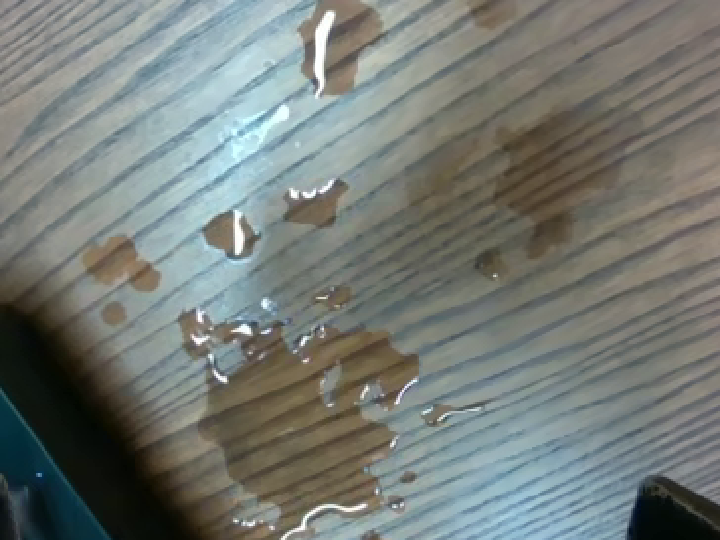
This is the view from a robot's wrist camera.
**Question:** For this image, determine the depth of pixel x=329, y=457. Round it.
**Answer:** 23 cm

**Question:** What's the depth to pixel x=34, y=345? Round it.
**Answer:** 21 cm

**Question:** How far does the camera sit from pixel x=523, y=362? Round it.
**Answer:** 22 cm

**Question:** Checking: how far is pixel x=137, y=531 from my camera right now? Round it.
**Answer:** 21 cm

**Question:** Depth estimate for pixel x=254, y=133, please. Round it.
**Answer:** 20 cm

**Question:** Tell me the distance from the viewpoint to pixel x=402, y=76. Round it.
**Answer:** 20 cm

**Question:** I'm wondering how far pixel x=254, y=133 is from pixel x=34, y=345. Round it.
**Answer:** 11 cm

